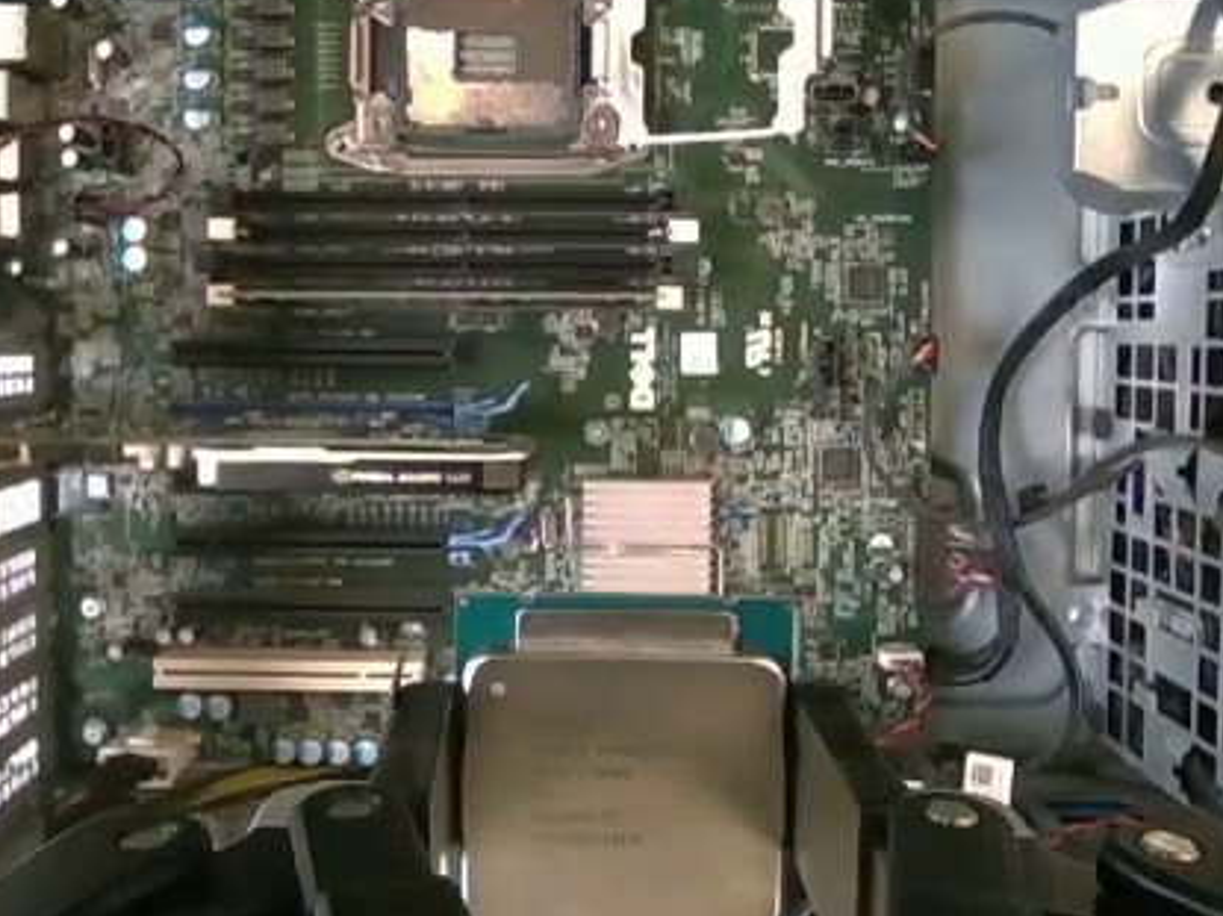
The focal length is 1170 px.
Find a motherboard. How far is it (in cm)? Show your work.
Position in the image: (475, 178)
Opposite edges: (31, 272), (927, 262)
Apparent span = sqrt((927 - 31)**2 + (272 - 262)**2) = 896 px
True span ~ 28.9 cm
Distance from the camera = focal length * true span / apparent span = 1170 * 28.9 / 896 = 37.7 cm
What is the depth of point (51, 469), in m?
0.38
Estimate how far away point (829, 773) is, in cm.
13.4
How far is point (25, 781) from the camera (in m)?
0.36
